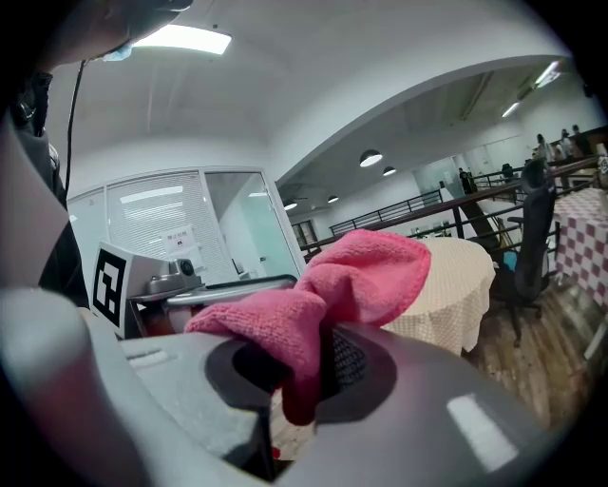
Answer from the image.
closest between the spot at 179,221 and the spot at 226,122 = spot at 179,221
closest between the spot at 228,200 and the spot at 261,150 = spot at 228,200
closest between the spot at 227,199 and the spot at 231,271 = spot at 231,271
